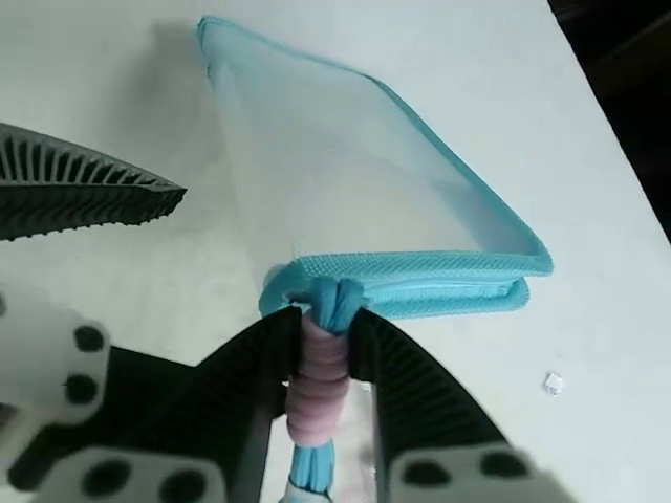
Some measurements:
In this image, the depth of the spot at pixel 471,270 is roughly 19.1 centimeters.
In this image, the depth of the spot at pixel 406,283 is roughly 17.9 centimeters.
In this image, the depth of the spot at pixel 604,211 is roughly 35.9 centimeters.
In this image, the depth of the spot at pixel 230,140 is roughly 28.8 centimeters.
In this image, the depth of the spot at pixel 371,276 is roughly 16.3 centimeters.
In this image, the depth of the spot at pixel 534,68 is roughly 36.0 centimeters.
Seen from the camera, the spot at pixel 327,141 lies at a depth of 30.3 centimeters.
